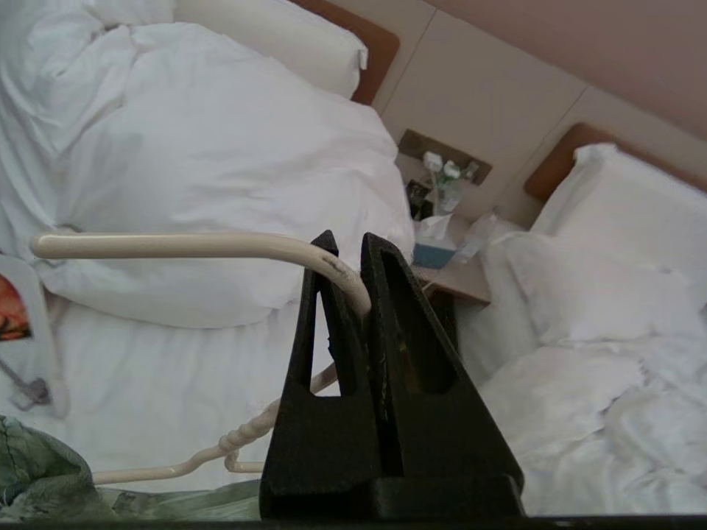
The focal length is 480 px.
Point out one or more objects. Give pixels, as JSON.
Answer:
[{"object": "thin cream wire hanger", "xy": [191, 246]}]

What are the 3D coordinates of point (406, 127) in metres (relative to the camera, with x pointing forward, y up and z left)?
(1.627, 0.465, -0.174)

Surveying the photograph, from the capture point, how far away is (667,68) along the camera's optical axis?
4.918ft

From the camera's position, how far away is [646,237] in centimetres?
165.6

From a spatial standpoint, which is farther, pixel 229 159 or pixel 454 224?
pixel 454 224

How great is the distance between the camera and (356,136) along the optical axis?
1058mm

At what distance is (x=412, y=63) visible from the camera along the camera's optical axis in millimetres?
1504

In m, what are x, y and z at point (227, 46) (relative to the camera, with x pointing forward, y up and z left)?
(0.945, 0.444, 0.255)

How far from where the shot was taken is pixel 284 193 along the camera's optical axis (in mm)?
898

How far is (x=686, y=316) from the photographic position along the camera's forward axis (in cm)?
149.6

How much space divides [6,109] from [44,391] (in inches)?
18.57

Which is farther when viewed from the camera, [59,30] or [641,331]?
[641,331]

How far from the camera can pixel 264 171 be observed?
2.864 ft

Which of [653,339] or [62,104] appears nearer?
[62,104]

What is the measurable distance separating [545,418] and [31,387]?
1005mm

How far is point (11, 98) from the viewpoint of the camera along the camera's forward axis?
28.50 inches

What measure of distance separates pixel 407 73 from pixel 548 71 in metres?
0.43

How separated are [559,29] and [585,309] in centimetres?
82.0
